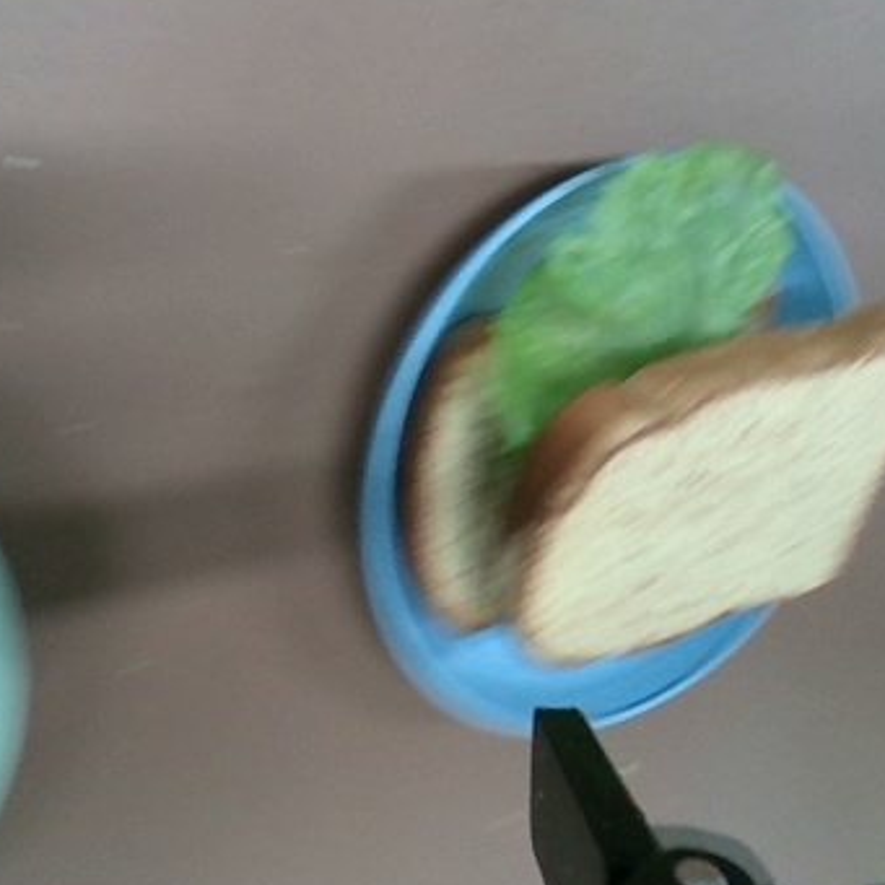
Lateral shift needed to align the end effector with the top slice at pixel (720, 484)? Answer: Just about 125 millimeters right.
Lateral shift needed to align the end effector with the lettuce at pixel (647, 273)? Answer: Just about 109 millimeters right.
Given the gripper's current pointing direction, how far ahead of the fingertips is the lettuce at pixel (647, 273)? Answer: The lettuce at pixel (647, 273): 130 millimeters.
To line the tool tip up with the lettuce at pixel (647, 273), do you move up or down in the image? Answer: Should be up.
